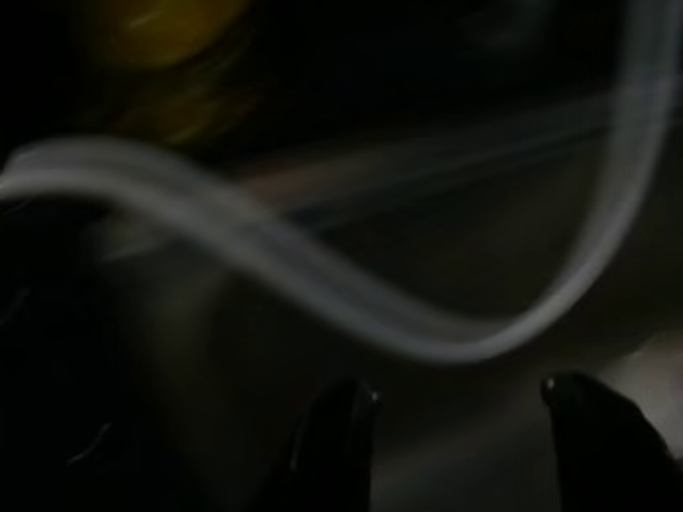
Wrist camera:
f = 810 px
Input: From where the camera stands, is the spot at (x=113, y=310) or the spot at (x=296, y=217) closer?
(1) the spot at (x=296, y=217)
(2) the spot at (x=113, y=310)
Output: (2)
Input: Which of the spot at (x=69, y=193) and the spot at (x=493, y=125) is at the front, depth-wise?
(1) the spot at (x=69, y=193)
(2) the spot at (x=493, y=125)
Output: (1)
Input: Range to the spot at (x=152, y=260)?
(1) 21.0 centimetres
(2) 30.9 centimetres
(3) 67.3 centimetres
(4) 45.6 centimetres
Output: (2)
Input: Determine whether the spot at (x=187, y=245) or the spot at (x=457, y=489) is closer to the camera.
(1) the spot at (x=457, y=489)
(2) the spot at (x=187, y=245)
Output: (2)
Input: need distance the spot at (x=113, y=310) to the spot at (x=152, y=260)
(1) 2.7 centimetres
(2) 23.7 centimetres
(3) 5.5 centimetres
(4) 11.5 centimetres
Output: (1)
